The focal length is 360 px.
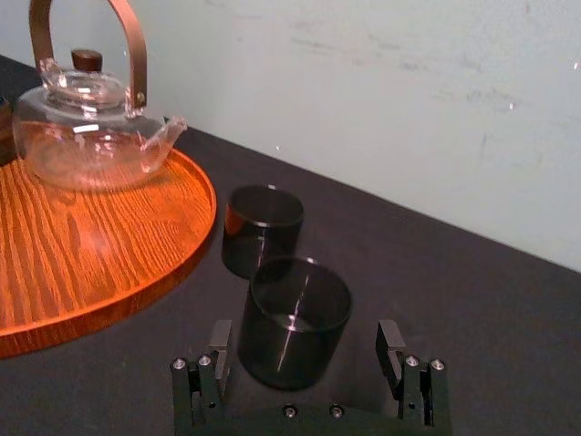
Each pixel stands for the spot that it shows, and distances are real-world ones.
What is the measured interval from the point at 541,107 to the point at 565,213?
0.131m

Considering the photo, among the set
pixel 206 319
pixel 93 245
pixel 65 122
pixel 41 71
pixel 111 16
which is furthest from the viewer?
pixel 111 16

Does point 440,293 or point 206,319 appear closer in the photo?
point 206,319

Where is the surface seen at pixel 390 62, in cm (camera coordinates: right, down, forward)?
(12.0, -18.6, 42.8)

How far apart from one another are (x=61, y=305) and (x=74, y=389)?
0.064 m

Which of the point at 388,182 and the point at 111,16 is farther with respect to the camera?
the point at 111,16

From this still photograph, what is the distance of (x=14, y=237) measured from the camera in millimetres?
286

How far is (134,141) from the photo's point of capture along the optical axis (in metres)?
0.347

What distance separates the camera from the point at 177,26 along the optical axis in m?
0.522

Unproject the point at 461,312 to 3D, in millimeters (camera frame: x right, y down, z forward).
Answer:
(154, 85, 319)

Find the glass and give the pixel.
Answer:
(294, 306)

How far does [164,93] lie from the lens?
580mm

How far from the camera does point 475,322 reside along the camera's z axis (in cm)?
31.2

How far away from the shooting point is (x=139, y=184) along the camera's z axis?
38.6 cm

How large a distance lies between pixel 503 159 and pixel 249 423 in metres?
0.427

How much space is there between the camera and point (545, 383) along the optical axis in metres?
0.268

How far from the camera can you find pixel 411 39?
410 mm

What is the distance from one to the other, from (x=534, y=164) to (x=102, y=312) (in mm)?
460
